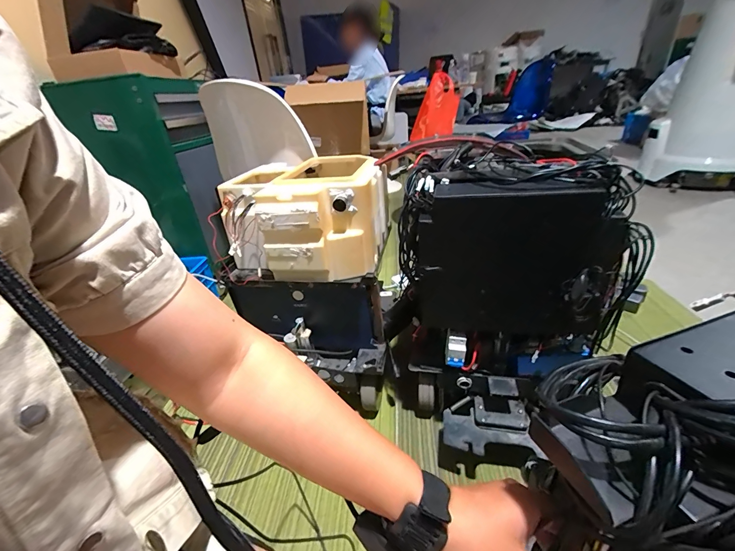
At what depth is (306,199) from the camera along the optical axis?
0.684 metres

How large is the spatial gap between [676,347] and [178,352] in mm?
342

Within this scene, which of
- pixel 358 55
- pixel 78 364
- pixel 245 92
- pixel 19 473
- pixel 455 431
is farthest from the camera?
pixel 358 55

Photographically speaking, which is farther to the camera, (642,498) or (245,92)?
(245,92)

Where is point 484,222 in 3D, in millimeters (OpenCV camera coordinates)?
(210, -96, 604)

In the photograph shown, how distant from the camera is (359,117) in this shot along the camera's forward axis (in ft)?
5.286

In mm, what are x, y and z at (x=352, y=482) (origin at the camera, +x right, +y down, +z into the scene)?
(-11, 158, 255)

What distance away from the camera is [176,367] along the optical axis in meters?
0.230

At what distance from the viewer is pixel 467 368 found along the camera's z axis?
2.435 ft

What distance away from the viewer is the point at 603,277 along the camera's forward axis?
554 mm

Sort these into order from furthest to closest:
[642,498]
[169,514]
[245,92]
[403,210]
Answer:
[245,92], [403,210], [169,514], [642,498]

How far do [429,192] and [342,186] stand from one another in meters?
0.197

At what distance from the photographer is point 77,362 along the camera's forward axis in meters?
0.086

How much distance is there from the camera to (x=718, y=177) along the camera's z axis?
2009mm

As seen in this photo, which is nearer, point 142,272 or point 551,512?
point 142,272

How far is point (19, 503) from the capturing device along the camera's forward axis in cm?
12.7

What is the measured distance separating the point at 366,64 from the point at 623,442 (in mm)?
2443

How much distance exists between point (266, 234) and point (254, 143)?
584 mm

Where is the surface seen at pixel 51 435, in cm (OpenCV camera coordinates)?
(-12.5, 6.4, 13.3)

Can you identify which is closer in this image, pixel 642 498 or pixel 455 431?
pixel 642 498

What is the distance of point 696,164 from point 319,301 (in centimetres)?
248.0

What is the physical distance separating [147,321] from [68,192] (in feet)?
0.274

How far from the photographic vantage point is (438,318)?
2.371 feet
